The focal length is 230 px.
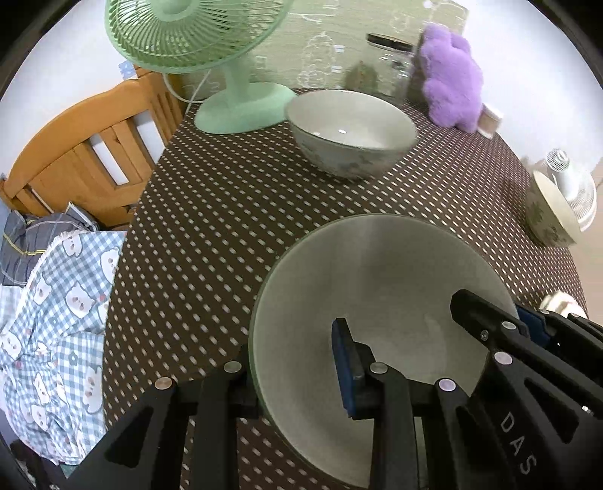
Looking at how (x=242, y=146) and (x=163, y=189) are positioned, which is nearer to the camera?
(x=163, y=189)

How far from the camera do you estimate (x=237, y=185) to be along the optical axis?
0.744ft

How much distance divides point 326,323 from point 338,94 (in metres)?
0.238

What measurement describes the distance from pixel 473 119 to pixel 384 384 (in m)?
0.478

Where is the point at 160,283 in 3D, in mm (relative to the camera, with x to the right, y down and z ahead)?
(-126, 19, 176)

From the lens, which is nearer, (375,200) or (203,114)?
(375,200)

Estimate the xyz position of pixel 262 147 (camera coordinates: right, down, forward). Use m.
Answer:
(-0.049, -0.140, 0.257)

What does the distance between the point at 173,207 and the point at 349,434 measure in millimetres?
246

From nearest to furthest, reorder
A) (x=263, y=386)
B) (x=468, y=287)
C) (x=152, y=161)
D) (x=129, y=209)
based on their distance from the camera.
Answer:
(x=263, y=386)
(x=468, y=287)
(x=152, y=161)
(x=129, y=209)

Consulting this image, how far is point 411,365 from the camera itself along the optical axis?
0.116 meters

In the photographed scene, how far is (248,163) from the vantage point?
9.54 inches

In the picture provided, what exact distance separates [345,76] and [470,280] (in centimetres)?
43.9

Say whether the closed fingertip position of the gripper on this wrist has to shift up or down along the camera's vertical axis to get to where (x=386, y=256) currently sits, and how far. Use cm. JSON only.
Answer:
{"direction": "up", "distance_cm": 3.8}

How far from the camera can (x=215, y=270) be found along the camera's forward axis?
0.182m

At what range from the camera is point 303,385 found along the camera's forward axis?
0.089m

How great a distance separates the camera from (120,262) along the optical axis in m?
0.183

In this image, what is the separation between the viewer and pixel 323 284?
0.108 metres

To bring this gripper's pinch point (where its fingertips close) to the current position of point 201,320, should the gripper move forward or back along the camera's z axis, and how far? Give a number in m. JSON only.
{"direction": "forward", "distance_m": 0.032}

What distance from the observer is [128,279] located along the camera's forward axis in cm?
17.6

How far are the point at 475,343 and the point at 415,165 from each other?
23.4cm

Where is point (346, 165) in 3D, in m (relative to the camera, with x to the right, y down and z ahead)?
(0.035, -0.080, 0.177)

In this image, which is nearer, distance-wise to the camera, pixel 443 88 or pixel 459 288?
pixel 459 288

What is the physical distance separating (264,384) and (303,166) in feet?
0.741

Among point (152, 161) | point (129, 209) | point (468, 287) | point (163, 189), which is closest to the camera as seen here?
point (468, 287)

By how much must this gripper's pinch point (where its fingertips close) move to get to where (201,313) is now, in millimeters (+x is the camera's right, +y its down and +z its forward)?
(-79, 6, 35)

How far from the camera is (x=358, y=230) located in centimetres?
10.6

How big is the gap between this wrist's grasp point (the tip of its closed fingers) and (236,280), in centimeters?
7.4
